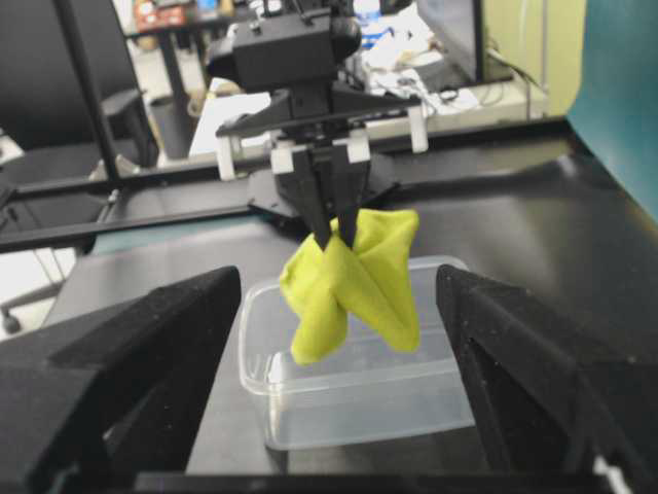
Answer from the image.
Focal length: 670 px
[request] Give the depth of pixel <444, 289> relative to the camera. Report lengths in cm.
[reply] Estimated at 14.7 cm.
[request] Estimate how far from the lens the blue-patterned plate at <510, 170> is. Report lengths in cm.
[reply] I'd need a view that shows the blue-patterned plate, and this one doesn't.
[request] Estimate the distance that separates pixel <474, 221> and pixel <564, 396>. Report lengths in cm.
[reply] About 70.1 cm apart.
